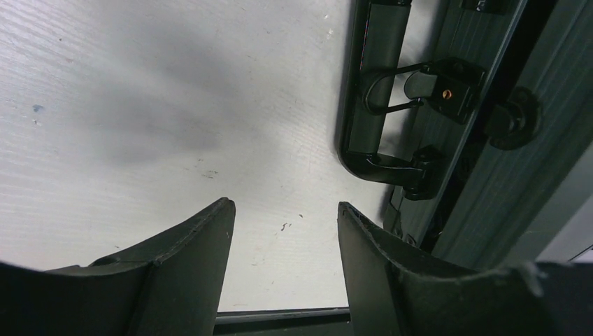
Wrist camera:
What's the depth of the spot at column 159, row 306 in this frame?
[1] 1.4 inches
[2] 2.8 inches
2

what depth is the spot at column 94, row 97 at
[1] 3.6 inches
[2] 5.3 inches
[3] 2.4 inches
2

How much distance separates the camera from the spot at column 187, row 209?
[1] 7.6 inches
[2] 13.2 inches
1

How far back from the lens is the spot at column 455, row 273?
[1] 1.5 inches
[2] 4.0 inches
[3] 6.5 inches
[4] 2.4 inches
4

